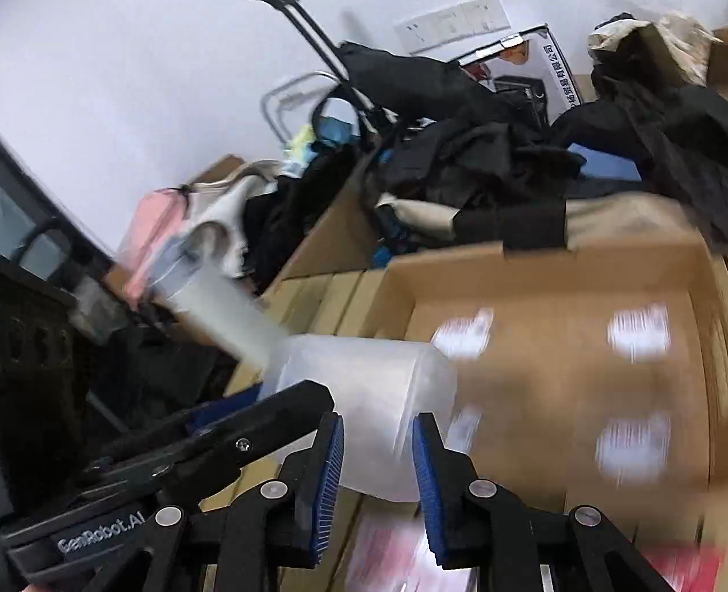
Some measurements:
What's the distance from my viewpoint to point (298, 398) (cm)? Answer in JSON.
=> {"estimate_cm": 12.4}
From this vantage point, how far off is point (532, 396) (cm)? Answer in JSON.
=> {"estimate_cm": 26.2}
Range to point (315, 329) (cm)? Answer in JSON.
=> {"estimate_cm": 47.2}
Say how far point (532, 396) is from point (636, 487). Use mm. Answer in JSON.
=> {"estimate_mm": 120}
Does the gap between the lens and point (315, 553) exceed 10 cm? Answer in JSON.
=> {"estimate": false}
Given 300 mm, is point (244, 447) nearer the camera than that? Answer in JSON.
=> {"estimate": true}
